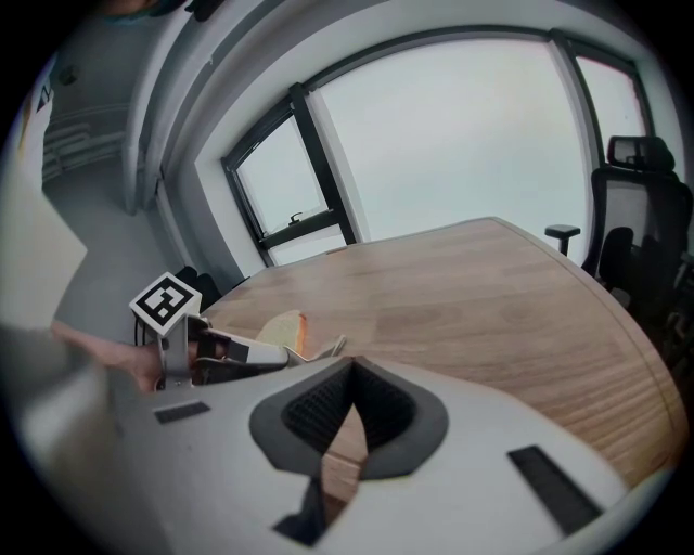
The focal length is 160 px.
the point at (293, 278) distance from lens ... 0.633 m
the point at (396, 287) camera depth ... 0.320 m
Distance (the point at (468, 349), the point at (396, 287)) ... 0.182 m
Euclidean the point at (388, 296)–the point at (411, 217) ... 0.788 m
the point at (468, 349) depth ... 0.152 m
